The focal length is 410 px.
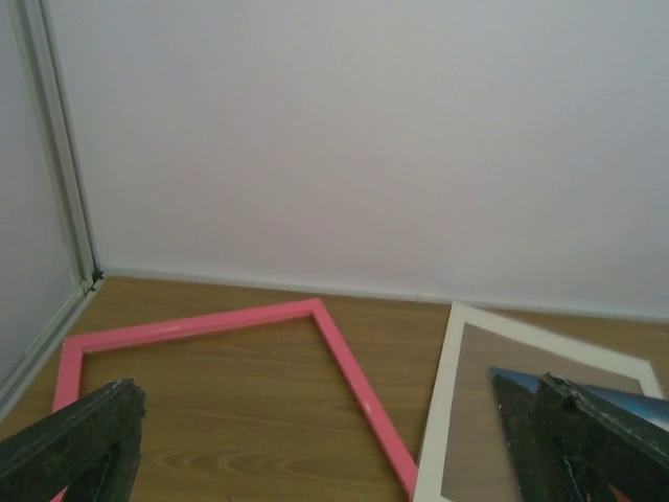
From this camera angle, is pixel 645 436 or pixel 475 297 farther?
pixel 475 297

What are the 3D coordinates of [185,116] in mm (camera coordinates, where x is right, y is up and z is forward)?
(-188, 177, 519)

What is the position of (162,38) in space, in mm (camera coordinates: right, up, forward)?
(-197, 251, 469)

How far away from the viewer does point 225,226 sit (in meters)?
0.613

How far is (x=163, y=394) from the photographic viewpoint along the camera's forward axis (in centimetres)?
46.3

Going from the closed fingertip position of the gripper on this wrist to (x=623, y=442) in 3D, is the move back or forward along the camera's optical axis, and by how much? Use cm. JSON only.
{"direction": "back", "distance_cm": 3.2}

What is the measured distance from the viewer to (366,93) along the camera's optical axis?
512 mm

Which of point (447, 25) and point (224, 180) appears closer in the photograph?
point (447, 25)

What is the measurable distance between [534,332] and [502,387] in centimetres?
15.5

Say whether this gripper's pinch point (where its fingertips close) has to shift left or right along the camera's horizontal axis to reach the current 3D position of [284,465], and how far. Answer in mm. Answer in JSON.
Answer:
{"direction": "left", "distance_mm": 50}

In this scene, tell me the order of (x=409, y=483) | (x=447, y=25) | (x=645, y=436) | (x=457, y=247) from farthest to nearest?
(x=457, y=247) > (x=447, y=25) > (x=409, y=483) > (x=645, y=436)

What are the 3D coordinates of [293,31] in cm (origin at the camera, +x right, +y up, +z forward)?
(-4.6, 25.7, 46.9)

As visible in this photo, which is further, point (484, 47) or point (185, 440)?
point (484, 47)

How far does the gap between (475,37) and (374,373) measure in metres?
0.430

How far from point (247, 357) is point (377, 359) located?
6.83 inches

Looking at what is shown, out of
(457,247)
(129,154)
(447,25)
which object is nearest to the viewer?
(447,25)

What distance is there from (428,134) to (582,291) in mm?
415

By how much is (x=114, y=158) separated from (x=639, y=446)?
0.615 metres

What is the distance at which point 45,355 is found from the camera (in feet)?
1.607

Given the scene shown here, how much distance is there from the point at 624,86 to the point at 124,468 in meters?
0.653

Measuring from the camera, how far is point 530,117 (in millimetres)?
536

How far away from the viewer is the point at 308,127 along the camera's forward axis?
1.750 ft

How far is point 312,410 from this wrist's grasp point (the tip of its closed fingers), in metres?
0.404

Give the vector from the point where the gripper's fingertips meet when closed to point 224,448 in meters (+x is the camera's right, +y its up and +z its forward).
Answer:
(-0.113, -0.165, 0.325)

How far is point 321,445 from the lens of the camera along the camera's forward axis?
0.437 meters

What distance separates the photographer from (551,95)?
521 millimetres

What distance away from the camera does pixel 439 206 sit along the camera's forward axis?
0.606 metres
